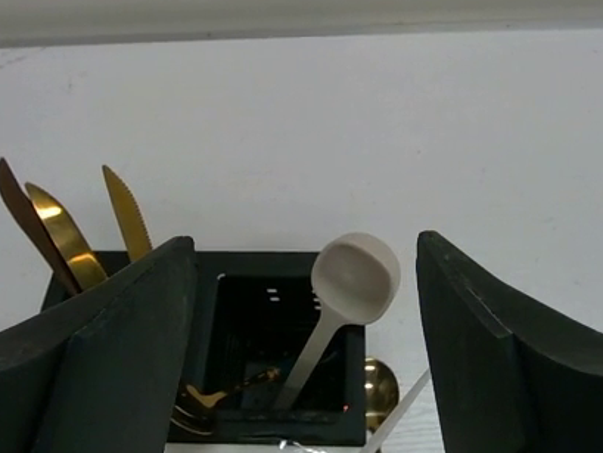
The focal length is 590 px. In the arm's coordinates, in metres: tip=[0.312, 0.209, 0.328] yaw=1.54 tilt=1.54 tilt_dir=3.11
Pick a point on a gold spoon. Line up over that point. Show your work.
Gold spoon: pixel (379, 379)
Going straight down, the gripper lands at: (341, 427)
Offset right in the image ≈ 0.023 m
Offset up in the image ≈ 0.062 m
Image right, in the arm's axes = (cos(yaw), sin(yaw)) = (cos(1.54), sin(1.54)) = (0.031, 1.000)
Image up, in the arm's axes = (-sin(yaw), cos(yaw)) = (-1.000, 0.031)
Move = offset right * image right + offset up * image up = 0.023 * (0.031, 1.000) + 0.062 * (-1.000, 0.031) = (-0.061, 0.025) m
Goal = tip + move = (0.312, 0.209) + (-0.061, 0.025) = (0.251, 0.234) m
Distance to move = sqrt((-0.061)^2 + 0.025^2) = 0.066 m
Lined up before moving (within 0.02 m)? 0.066 >= 0.02, so no
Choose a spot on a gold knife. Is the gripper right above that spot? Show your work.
Gold knife: pixel (131, 222)
Going straight down, the gripper lands at: (341, 427)
Offset right in the image ≈ -0.112 m
Offset up in the image ≈ 0.102 m
Image right, in the arm's axes = (cos(yaw), sin(yaw)) = (cos(1.54), sin(1.54)) = (0.031, 1.000)
Image up, in the arm's axes = (-sin(yaw), cos(yaw)) = (-1.000, 0.031)
Move = offset right * image right + offset up * image up = -0.112 * (0.031, 1.000) + 0.102 * (-1.000, 0.031) = (-0.105, -0.109) m
Goal = tip + move = (0.312, 0.209) + (-0.105, -0.109) = (0.207, 0.100) m
Distance to move = sqrt((-0.105)^2 + (-0.109)^2) = 0.151 m
Lined up (within 0.02 m)? 0.151 >= 0.02, so no
